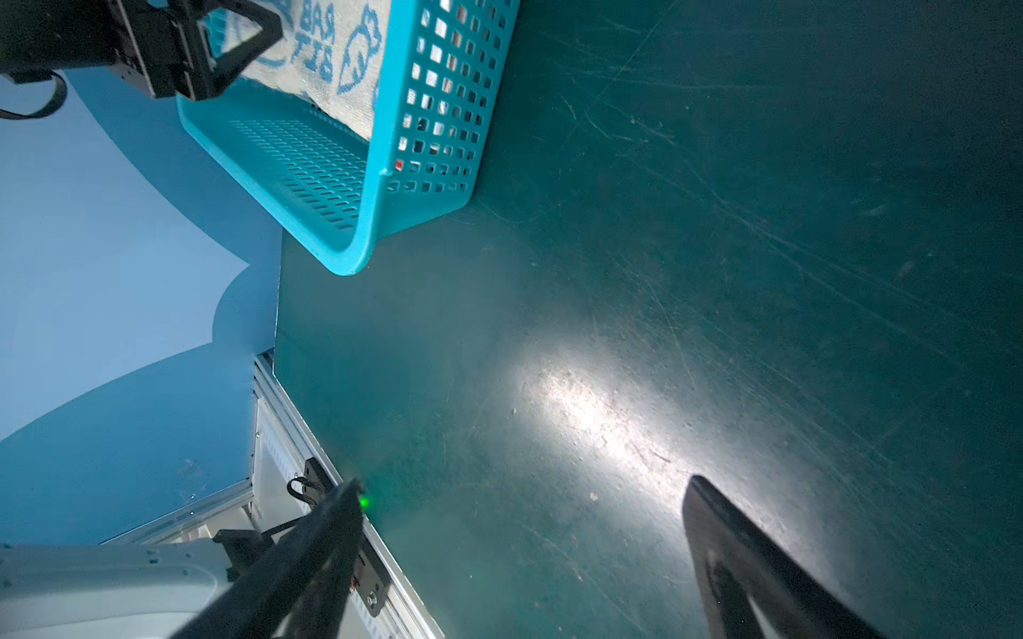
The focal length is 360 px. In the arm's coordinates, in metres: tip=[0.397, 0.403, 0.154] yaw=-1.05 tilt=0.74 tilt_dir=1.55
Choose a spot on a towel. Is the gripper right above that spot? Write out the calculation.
Towel: pixel (321, 65)
Where the gripper would land: (659, 373)
Error right in the image ≈ -0.262 m
Error up in the image ≈ 0.209 m
Image right, in the arm's axes = (cos(yaw), sin(yaw)) = (cos(-1.05), sin(-1.05)) = (0.498, -0.867)
Image up, in the arm's axes = (-sin(yaw), cos(yaw)) = (0.867, 0.498)
Move = error right × image right + error up × image up = -0.262 × (0.498, -0.867) + 0.209 × (0.867, 0.498) = (0.051, 0.331) m
Goal = tip + move = (0.397, 0.403) + (0.051, 0.331) = (0.448, 0.734) m
Length of the move = √(0.051² + 0.331²) = 0.335 m
Lined up (within 0.02 m)? 0.335 ≥ 0.02, so no
